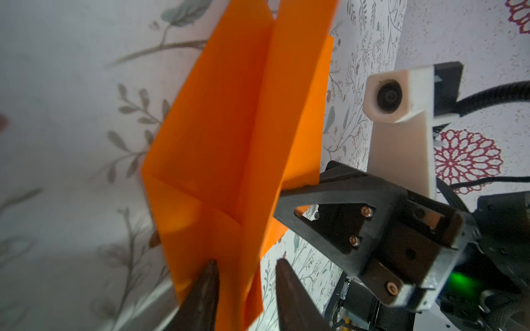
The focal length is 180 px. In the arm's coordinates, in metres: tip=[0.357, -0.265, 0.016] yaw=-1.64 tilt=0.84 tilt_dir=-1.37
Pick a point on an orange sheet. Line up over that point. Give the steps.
Orange sheet: pixel (208, 201)
Where the gripper would land: (224, 252)
Offset right in the image ≈ -0.011 m
Offset up in the image ≈ 0.035 m
Image right, in the arm's axes = (cos(yaw), sin(yaw)) = (cos(-1.64), sin(-1.64)) = (-0.069, -0.998)
Image up, in the arm's axes = (-sin(yaw), cos(yaw)) = (0.998, -0.069)
Move = offset right × image right + offset up × image up = -0.011 × (-0.069, -0.998) + 0.035 × (0.998, -0.069) = (0.036, 0.009) m
New position = tip + move = (0.357, -0.265) + (0.036, 0.009) = (0.393, -0.256) m
Distance to move = √(0.036² + 0.009²) = 0.037 m
Lined up already (within 0.02 m)? 0.037 ≥ 0.02, so no
